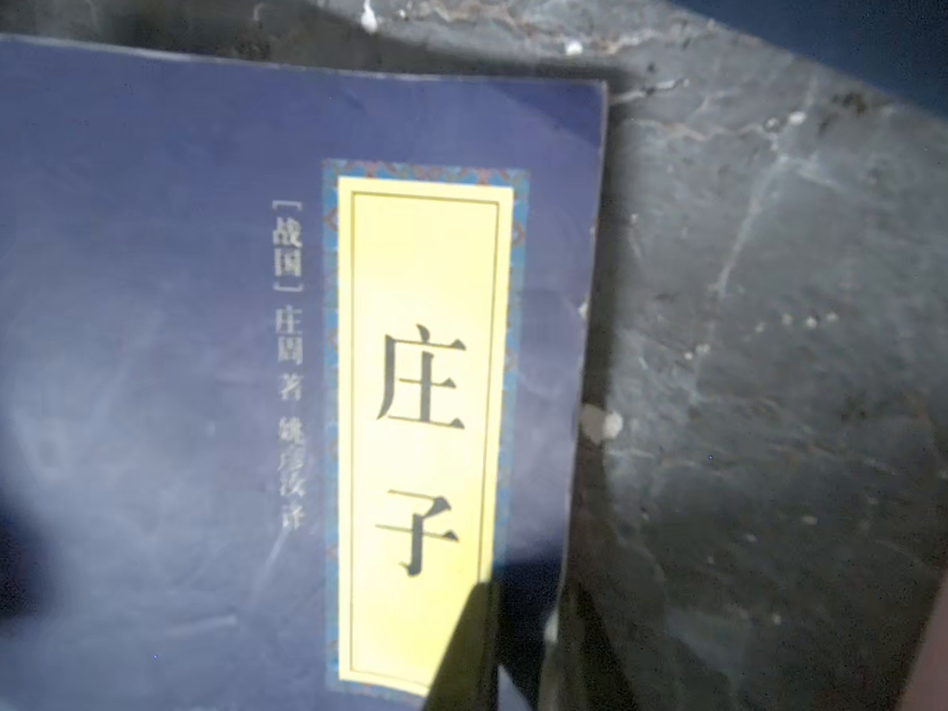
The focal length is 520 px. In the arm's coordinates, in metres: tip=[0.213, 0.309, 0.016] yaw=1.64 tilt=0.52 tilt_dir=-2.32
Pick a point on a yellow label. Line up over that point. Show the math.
Yellow label: at (426, 237)
Spot straight below the gripper: (527, 609)
Error right in the image ≈ -0.014 m
Error up in the image ≈ 0.062 m
Image right, in the arm's axes = (cos(yaw), sin(yaw)) = (cos(1.64), sin(1.64)) = (-0.069, 0.998)
Image up, in the arm's axes = (-sin(yaw), cos(yaw)) = (-0.998, -0.069)
Move = error right × image right + error up × image up = -0.014 × (-0.069, 0.998) + 0.062 × (-0.998, -0.069) = (-0.061, -0.018) m
Target = tip + move = (0.213, 0.309) + (-0.061, -0.018) = (0.152, 0.291) m
Length of the move = √((-0.061)² + (-0.018)²) = 0.064 m
Already lined up (within 0.02 m)? 0.064 ≥ 0.02, so no
